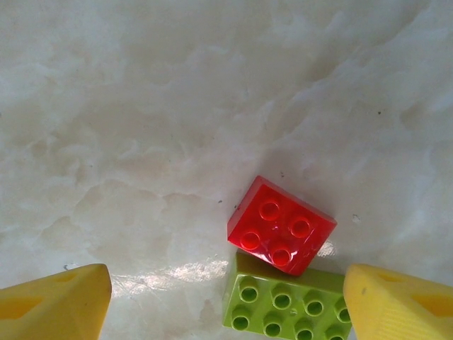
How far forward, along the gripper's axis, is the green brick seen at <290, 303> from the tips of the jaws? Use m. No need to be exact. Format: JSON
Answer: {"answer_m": 0.02}
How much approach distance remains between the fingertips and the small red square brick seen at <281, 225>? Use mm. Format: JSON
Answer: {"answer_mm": 35}
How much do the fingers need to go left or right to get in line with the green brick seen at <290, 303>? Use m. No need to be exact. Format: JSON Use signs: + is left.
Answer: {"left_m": -0.03}
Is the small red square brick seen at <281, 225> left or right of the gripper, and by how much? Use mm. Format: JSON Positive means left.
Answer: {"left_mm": -24}
